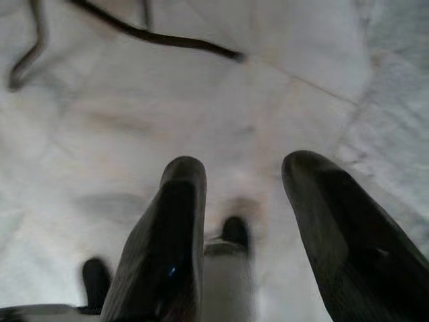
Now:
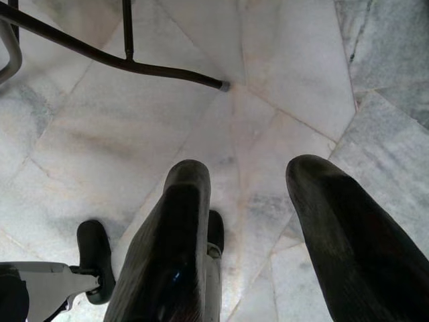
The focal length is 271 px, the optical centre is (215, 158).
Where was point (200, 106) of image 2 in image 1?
[216, 79]
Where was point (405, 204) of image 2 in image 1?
out of view
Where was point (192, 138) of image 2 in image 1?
[209, 110]
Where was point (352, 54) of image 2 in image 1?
[368, 17]
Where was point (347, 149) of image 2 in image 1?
[369, 111]
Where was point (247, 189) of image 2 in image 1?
[268, 157]
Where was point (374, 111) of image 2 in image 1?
[393, 71]
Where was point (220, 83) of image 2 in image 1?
[234, 54]
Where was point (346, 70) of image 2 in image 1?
[362, 33]
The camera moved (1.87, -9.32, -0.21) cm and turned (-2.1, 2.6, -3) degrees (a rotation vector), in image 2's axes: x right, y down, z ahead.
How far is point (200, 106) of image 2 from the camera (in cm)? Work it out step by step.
In image 1: (216, 79)
Lens distortion: small
Corrected for the turn = (216, 79) rotated by (2.1, -2.6, 3) degrees = (208, 68)
Shift in y = 68 − 106 = -38 px
Pixels from centre = 68 − 158 = -90 px
Depth = (focal length × move down − pixels from centre × move ahead) / shift = (271 × (-9.32) − (-90) × (-0.21)) / (-38) = (-2525.72 − 18.9) / (-38) = -2544.62 / (-38) = 67.0 cm
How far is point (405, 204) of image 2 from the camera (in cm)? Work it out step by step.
In image 1: out of view, so can't triangulate
Estimated depth ≈ 62.9 cm
